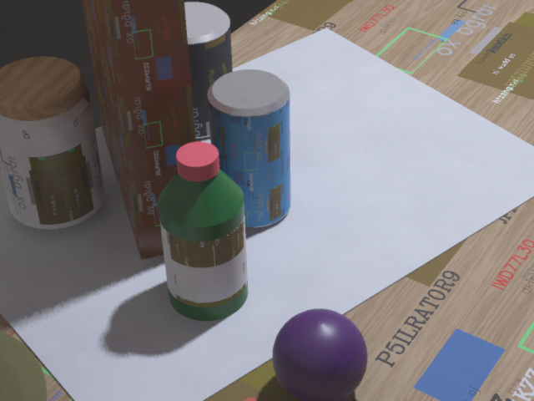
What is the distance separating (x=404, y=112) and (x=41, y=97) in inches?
14.56

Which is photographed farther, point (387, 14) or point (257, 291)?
point (387, 14)

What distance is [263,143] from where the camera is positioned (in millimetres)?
816

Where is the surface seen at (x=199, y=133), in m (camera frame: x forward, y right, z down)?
(0.969, -0.063, -0.063)

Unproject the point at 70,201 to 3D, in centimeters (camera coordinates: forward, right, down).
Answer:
(85.9, -16.4, 0.1)

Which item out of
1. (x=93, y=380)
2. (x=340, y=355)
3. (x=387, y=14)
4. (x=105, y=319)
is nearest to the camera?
(x=340, y=355)

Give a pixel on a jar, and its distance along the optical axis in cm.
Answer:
(48, 144), 81.7 cm

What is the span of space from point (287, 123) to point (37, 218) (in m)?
0.23

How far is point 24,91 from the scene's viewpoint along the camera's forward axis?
813 mm

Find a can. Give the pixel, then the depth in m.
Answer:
(254,140), 0.812 m

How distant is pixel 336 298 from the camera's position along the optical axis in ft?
2.65

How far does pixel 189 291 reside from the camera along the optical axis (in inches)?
30.46

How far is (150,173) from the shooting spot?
795 mm

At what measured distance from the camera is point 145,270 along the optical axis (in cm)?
83.7

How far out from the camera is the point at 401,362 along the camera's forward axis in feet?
2.48

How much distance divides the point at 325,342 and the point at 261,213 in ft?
0.65

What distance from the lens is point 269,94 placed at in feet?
2.67

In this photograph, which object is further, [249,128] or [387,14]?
[387,14]

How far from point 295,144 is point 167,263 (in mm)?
240
